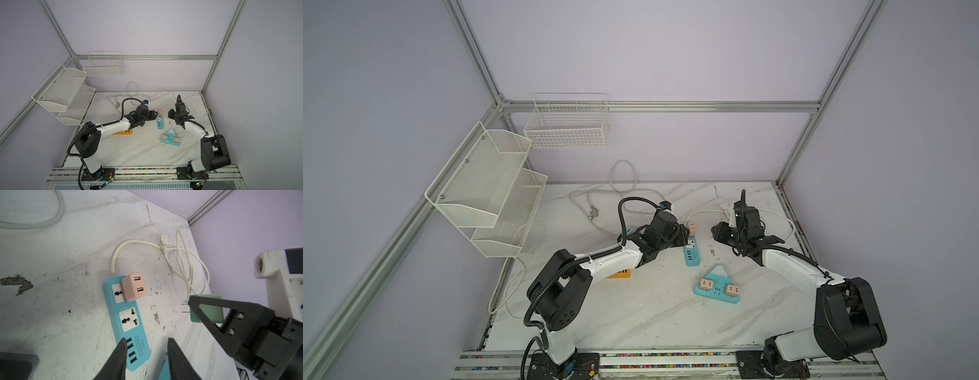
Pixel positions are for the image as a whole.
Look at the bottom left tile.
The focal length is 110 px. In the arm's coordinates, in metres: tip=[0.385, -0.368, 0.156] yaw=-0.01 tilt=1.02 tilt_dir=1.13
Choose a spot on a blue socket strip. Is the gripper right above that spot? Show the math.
Blue socket strip: pixel (129, 321)
Going straight down, the gripper lands at: (106, 340)
Error right in the image ~ 0.030 m
Error up in the image ~ 0.029 m
Image right, in the arm's axes = (cos(yaw), sin(yaw)) = (cos(-0.01), sin(-0.01)) = (1.000, -0.010)
Image up, in the arm's axes = (-sin(yaw), cos(yaw)) = (0.010, 1.000)
Move = error right * image right + error up * image up = 0.030 * (1.000, -0.010) + 0.029 * (0.010, 1.000) = (0.030, 0.029) m
Goal = tip + move = (0.385, -0.368) + (0.030, 0.029) = (0.415, -0.339) m
Distance to move = sqrt(0.030**2 + 0.029**2) = 0.042 m
Lined up (within 0.02 m)? 0.042 >= 0.02, so no
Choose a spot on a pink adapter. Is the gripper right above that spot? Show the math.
Pink adapter: pixel (133, 287)
Going straight down, the gripper lands at: (106, 340)
Error right in the image ~ 0.011 m
Error up in the image ~ 0.074 m
Image right, in the arm's axes = (cos(yaw), sin(yaw)) = (cos(-0.01), sin(-0.01)) = (1.000, -0.010)
Image up, in the arm's axes = (-sin(yaw), cos(yaw)) = (0.010, 1.000)
Move = error right * image right + error up * image up = 0.011 * (1.000, -0.010) + 0.074 * (0.010, 1.000) = (0.012, 0.074) m
Goal = tip + move = (0.385, -0.368) + (0.012, 0.074) = (0.397, -0.294) m
Distance to move = sqrt(0.012**2 + 0.074**2) = 0.075 m
Lined up (within 0.02 m)? 0.075 >= 0.02, so no
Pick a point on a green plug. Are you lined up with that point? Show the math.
Green plug: pixel (211, 311)
Going straight down, the gripper lands at: (106, 340)
Error right in the image ~ 0.109 m
Error up in the image ~ 0.036 m
Image right, in the arm's axes = (cos(yaw), sin(yaw)) = (cos(-0.01), sin(-0.01)) = (1.000, -0.010)
Image up, in the arm's axes = (-sin(yaw), cos(yaw)) = (0.010, 1.000)
Move = error right * image right + error up * image up = 0.109 * (1.000, -0.010) + 0.036 * (0.010, 1.000) = (0.109, 0.035) m
Goal = tip + move = (0.385, -0.368) + (0.109, 0.035) = (0.494, -0.333) m
Distance to move = sqrt(0.109**2 + 0.035**2) = 0.114 m
Lined up (within 0.02 m)? 0.114 >= 0.02, so no
